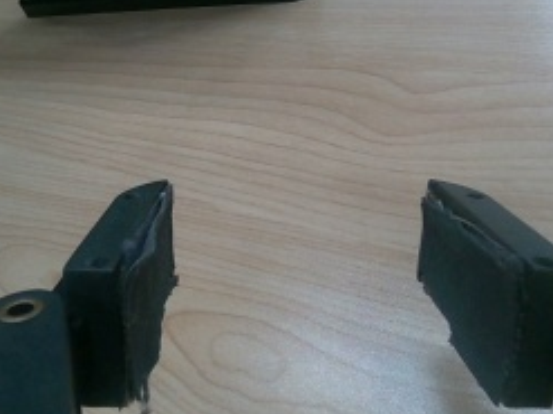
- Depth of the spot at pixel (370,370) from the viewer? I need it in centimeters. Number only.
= 13.2
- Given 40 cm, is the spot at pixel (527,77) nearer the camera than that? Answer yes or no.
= yes
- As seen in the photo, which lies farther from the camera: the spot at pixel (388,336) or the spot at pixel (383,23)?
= spot at pixel (383,23)
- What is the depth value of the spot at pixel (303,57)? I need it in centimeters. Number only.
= 23.4
